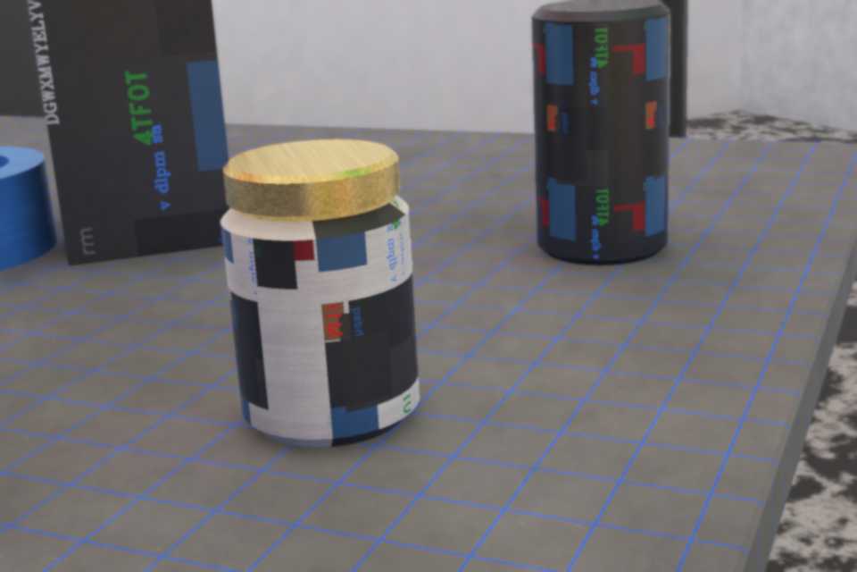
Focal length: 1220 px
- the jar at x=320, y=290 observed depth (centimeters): 39.6
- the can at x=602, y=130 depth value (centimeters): 57.1
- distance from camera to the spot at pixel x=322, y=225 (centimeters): 39.3
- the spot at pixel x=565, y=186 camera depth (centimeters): 58.7
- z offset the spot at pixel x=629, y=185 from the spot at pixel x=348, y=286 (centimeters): 18.3
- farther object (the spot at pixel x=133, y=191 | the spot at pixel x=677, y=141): spot at pixel x=677, y=141
